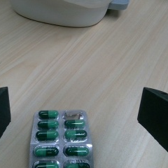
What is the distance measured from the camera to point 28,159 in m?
0.140

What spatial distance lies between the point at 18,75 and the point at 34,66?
2.4cm

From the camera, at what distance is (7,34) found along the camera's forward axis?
22.8 cm

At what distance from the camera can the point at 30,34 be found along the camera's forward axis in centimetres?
23.5

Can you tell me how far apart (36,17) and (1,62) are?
0.101m

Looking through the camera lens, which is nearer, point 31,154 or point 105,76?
point 31,154

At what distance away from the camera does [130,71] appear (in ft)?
0.725

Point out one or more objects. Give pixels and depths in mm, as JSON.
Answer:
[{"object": "pill pack", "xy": [61, 138], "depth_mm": 150}]

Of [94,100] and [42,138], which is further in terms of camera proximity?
[94,100]

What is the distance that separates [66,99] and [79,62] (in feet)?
0.206

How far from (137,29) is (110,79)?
12.3cm

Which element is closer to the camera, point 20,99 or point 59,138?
point 59,138

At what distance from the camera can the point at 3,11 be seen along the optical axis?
0.849 ft

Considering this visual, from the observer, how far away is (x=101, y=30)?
26.4 centimetres

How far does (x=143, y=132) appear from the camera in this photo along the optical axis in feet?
0.572

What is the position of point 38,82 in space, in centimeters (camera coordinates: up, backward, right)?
(0.2, -19.0, -5.8)

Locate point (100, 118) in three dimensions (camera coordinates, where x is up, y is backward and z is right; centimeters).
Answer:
(-3.8, -17.6, 1.8)

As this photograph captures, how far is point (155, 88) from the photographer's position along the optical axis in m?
0.210
